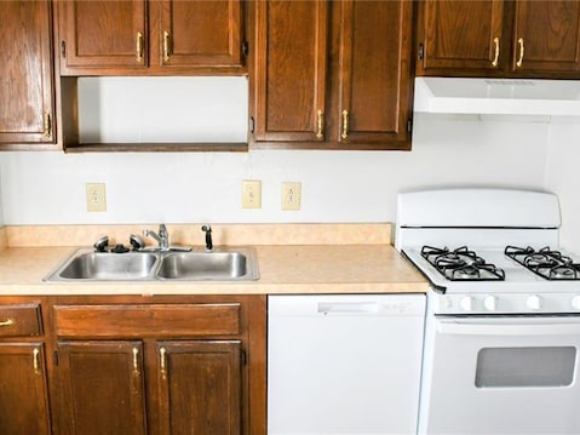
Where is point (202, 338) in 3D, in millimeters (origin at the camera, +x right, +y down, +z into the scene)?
(-315, 437, 2114)

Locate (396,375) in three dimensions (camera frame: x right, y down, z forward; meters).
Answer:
(0.39, 0.58, 2.19)

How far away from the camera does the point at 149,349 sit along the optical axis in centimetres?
210

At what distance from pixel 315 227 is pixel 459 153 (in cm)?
72

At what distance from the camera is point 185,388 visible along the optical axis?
6.99 feet

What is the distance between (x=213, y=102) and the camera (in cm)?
251

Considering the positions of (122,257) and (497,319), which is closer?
(497,319)

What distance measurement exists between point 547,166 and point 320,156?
1018 millimetres

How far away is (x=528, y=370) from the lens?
84.6 inches

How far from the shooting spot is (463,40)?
2.25m

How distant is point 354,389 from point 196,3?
1539 mm

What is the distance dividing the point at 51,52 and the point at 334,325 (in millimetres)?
1454

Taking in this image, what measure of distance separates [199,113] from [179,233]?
0.53 m

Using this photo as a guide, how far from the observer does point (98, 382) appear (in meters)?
2.10

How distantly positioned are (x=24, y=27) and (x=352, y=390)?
1811 millimetres

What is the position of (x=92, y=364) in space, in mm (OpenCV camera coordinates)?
(-710, 527, 2087)

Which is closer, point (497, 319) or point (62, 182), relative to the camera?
point (497, 319)

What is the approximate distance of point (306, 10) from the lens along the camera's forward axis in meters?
2.18

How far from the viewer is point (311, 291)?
2.10 meters

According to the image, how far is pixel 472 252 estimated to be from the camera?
248cm
